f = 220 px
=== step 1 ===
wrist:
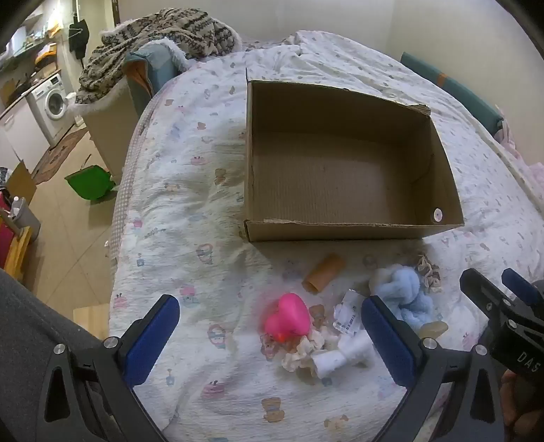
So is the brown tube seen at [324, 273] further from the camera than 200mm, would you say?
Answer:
Yes.
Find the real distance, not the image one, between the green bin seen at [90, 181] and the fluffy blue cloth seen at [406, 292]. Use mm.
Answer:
Roughly 1219mm.
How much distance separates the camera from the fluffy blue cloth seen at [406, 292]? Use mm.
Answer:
Roughly 180mm.
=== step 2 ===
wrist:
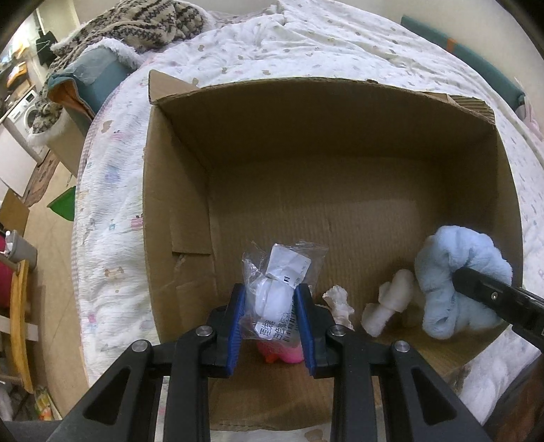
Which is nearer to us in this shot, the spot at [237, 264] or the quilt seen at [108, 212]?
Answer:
The spot at [237, 264].
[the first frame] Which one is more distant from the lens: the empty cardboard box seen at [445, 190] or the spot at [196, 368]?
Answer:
The empty cardboard box seen at [445, 190].
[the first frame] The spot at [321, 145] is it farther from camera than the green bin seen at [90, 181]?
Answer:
No.
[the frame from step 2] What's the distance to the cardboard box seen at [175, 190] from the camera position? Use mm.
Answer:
Roughly 117mm.
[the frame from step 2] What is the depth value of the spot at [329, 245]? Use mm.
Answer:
Roughly 182mm.
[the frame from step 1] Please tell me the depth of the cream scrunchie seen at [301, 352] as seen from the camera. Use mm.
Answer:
Roughly 164mm.
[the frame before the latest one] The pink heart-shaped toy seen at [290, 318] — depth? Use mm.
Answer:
Roughly 177mm.
